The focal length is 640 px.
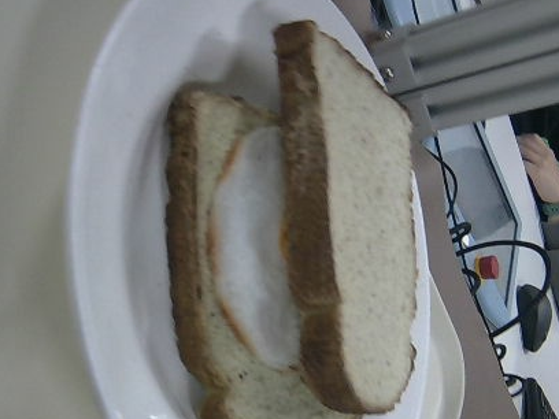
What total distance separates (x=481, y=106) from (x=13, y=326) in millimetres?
359

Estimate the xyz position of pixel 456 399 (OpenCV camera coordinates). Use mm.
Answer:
(122, 131, 441)

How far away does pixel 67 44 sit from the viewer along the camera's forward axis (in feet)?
0.691

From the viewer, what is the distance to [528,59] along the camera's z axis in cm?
42.2

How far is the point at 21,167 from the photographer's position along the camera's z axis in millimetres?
188

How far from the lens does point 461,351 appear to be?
46.6 cm

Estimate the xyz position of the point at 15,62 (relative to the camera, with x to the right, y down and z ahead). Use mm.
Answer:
(-80, -45, 193)

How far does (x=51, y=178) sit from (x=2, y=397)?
0.068 meters

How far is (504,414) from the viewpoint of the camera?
0.559 m

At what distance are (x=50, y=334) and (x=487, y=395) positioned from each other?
0.432 metres

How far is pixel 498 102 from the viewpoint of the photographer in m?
0.442

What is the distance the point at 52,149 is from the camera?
0.652ft

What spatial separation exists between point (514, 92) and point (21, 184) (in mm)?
345

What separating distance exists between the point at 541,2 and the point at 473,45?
4.6 centimetres

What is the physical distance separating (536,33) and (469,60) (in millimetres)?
42

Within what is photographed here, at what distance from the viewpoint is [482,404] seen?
0.514 meters

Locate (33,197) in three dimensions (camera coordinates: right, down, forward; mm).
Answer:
(-74, -4, 189)

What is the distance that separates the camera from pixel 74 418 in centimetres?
18.7
